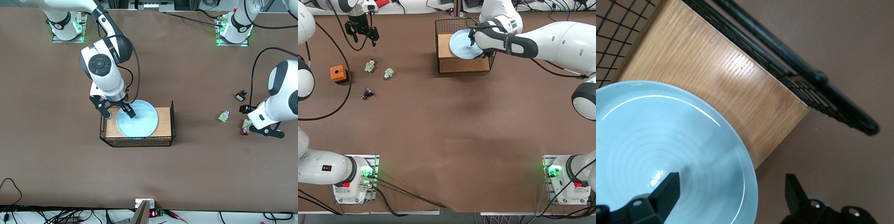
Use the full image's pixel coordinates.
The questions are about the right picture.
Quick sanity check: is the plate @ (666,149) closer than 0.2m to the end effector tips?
yes
